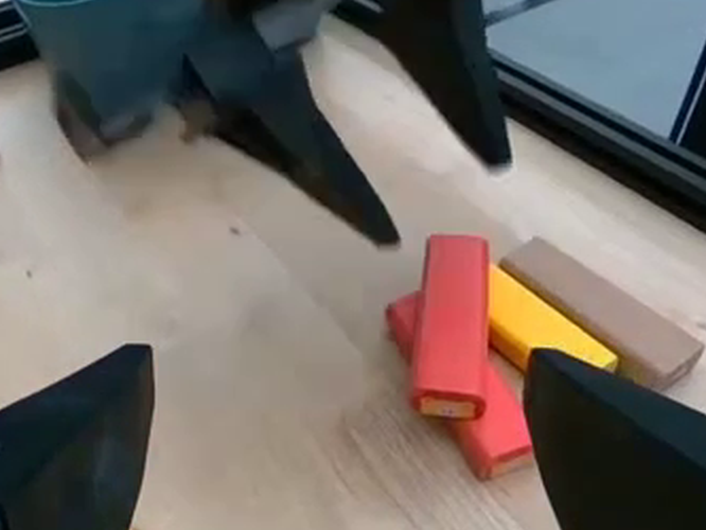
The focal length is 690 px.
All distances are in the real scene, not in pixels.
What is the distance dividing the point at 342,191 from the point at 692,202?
0.186 meters

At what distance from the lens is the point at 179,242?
1.074 feet

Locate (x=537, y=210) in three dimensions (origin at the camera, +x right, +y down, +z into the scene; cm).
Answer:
(8.5, -2.6, 33.5)

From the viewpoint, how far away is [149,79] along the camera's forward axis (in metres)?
0.180

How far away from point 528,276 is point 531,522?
9.8cm

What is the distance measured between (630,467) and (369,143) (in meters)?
0.312

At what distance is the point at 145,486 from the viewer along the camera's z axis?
9.32 inches

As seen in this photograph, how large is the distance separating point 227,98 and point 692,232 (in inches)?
8.97

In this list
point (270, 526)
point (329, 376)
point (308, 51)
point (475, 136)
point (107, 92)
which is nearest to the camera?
point (107, 92)

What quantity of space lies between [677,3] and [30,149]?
7.762 feet

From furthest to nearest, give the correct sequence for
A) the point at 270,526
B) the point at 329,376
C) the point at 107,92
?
the point at 329,376
the point at 270,526
the point at 107,92

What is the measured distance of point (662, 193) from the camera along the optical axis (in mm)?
333

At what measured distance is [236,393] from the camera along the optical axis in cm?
26.4

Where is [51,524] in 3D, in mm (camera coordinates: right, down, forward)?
(-29, 25, 64)

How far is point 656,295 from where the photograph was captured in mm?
295

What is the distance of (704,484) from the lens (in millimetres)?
71

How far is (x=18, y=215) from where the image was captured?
1.137 ft

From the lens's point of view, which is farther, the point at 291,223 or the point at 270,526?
the point at 291,223

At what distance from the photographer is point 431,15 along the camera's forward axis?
237 mm

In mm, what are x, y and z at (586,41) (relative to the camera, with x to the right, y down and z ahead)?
(690, -673, 2144)

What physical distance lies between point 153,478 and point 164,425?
22 millimetres

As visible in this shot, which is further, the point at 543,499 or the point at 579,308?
the point at 579,308
